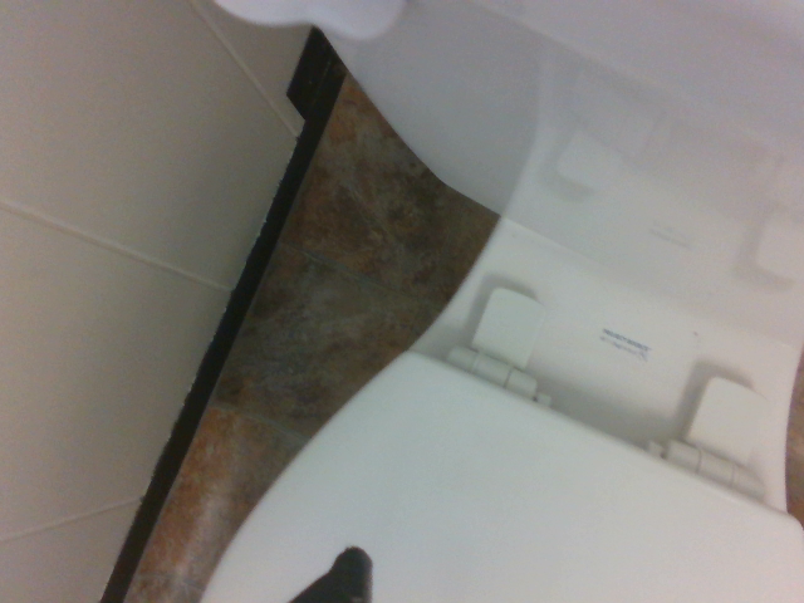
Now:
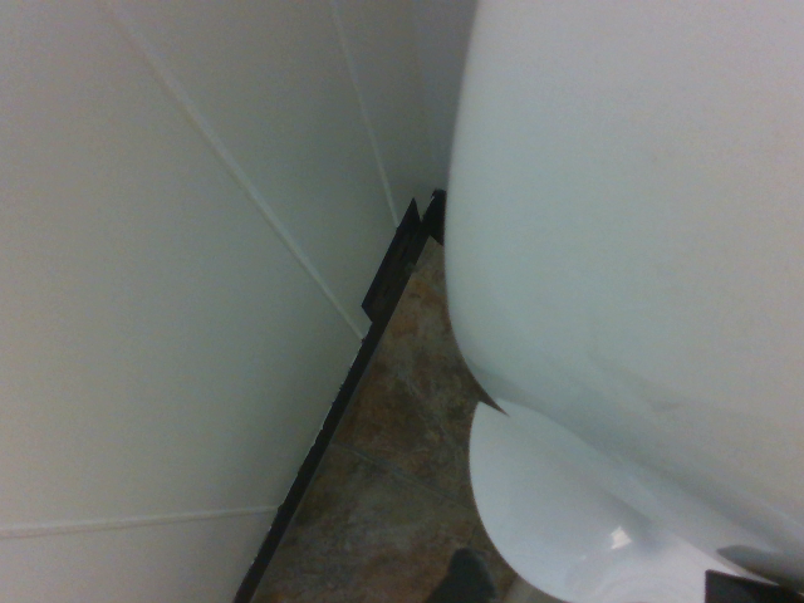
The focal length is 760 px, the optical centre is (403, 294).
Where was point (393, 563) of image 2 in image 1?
[345, 348]
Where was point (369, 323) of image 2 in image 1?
[302, 120]
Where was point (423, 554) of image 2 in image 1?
[372, 339]
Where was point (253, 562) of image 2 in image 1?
[211, 340]
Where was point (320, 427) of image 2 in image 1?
[264, 220]
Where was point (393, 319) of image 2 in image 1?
[332, 127]
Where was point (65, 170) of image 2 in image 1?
out of view
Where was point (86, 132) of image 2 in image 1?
out of view
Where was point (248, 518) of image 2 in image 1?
[195, 286]
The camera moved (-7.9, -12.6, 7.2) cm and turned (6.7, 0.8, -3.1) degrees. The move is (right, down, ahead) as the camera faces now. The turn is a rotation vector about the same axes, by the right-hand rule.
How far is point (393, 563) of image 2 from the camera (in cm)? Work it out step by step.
Match in image 1: (345, 348)
Lens distortion: small
Corrected for the turn = (345, 348) rotated by (-6.7, -0.8, 3.1) degrees = (328, 435)
Shift in y = 435 - 563 = -128 px
Pixels from centre = 435 - 294 = 141 px
Depth = (focal length × move down - pixels from centre × move ahead) / shift = (760 × (-12.6) - 141 × 7.2) / (-128) = (-9576 - 1015.2) / (-128) = -10591.2 / (-128) = 82.7 cm
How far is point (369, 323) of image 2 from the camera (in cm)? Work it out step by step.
Match in image 1: (302, 120)
Lens distortion: small
Corrected for the turn = (302, 120) rotated by (-6.7, -0.8, 3.1) degrees = (300, 206)
Shift in y = 206 - 323 = -117 px
Pixels from centre = 206 - 294 = -88 px
Depth = (focal length × move down - pixels from centre × move ahead) / shift = (760 × (-12.6) - (-88) × 7.2) / (-117) = (-9576 - (-633.6)) / (-117) = -8942.4 / (-117) = 76.4 cm
